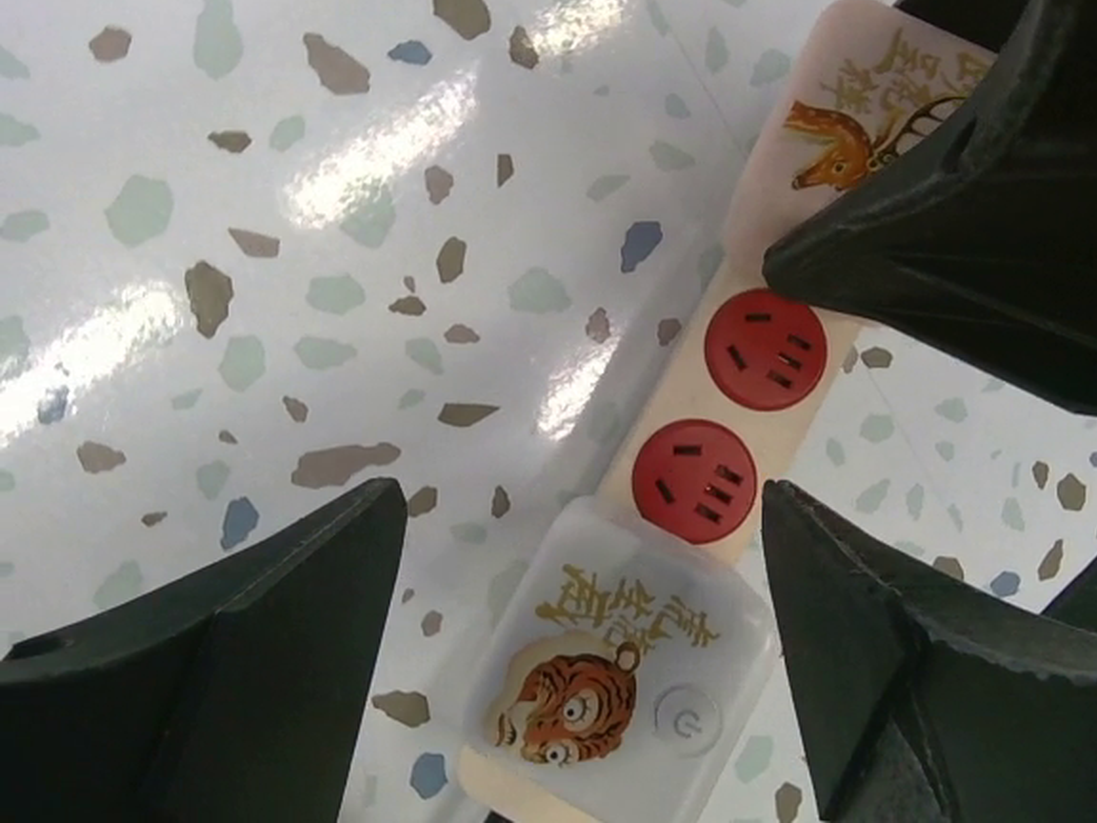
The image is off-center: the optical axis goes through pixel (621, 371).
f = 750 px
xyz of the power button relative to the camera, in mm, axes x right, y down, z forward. 14, 72, 154
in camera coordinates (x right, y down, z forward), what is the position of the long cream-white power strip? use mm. 58, -67, 168
